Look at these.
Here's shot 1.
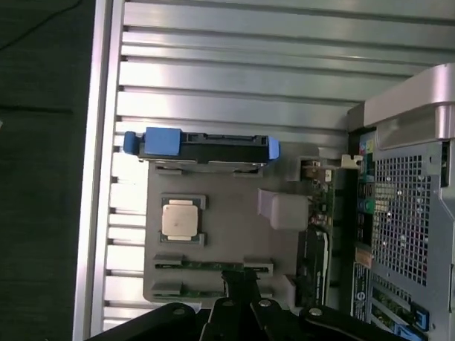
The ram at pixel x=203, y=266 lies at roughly 0.355m from the camera.
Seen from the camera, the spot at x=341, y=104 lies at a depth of 0.387m.
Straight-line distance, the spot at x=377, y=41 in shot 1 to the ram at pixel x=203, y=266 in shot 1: 0.371m.
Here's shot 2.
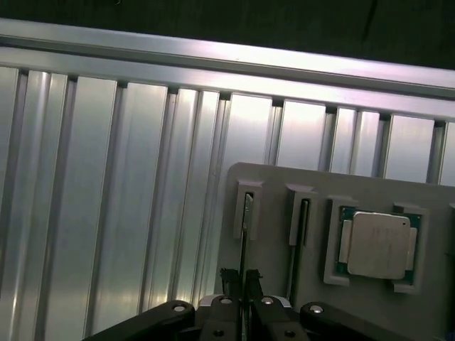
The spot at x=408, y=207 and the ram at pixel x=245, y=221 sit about 0.111m from each other.
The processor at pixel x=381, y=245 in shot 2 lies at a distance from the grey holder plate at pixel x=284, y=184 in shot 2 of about 0.074m.
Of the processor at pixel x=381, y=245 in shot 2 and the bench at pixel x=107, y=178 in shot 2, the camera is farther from the bench.
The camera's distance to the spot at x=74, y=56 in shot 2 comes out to 0.214m.
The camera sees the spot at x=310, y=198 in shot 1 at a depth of 0.346m.
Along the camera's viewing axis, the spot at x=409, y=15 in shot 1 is 0.393m out.
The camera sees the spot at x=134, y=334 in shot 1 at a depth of 0.085m.
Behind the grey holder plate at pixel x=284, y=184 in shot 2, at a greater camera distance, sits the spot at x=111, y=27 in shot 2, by 0.835m.
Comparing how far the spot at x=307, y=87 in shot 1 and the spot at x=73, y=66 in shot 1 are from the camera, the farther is the spot at x=73, y=66 in shot 1.
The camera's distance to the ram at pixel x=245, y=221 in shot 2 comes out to 0.183m.
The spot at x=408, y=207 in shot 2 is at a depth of 0.187m.
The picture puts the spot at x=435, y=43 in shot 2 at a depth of 1.011m.
